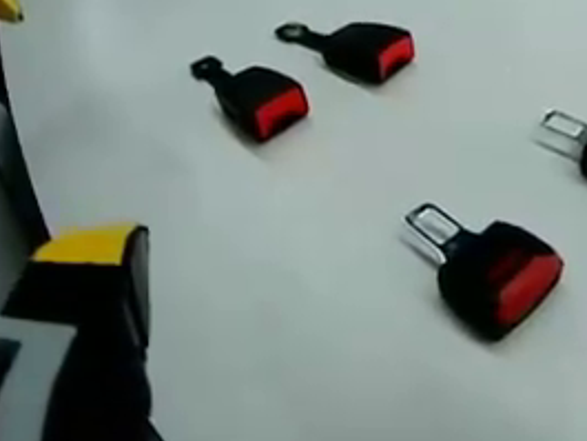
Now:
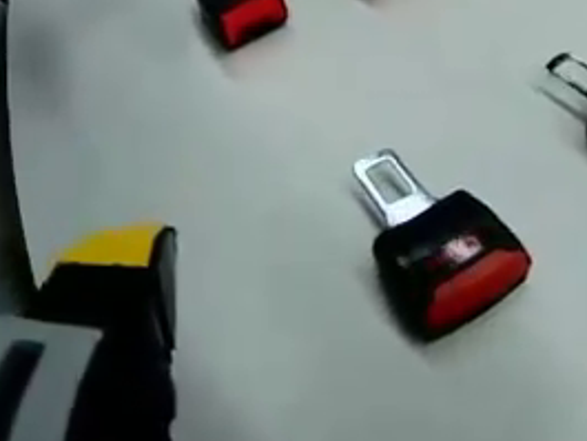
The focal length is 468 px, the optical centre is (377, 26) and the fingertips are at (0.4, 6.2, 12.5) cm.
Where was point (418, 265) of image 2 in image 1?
[479, 278]
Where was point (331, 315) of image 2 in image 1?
[409, 336]
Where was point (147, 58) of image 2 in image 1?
[181, 155]
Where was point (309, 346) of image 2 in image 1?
[396, 364]
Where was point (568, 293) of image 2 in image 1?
out of view
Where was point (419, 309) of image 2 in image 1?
[485, 314]
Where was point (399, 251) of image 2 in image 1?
[461, 271]
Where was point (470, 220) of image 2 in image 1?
[511, 239]
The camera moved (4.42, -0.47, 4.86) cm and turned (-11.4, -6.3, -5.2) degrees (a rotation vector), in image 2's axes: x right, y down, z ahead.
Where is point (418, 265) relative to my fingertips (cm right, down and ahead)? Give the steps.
Match in image 1: (479, 278)
Lens distortion: too large to triangulate
Depth by eye ≈ 15.0 cm
Right of the camera ≈ 1.5 cm
Down from the camera ≈ 8.5 cm
Offset = (right, down, depth) − fingertips = (1.5, 8.5, 15.0) − (0.4, 6.2, 12.5) = (1.1, 2.3, 2.5) cm
Would the fingertips close on that exact spot? no
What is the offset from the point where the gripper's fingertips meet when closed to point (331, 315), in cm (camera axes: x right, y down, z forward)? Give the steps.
Match in image 1: (409, 336)
Lens distortion: too large to triangulate
Depth by eye ≈ 16.0 cm
Right of the camera ≈ -1.8 cm
Down from the camera ≈ 11.5 cm
Offset = (right, down, depth) − fingertips = (-1.8, 11.5, 16.0) − (0.4, 6.2, 12.5) = (-2.2, 5.3, 3.5) cm
Would the fingertips close on that exact spot? no
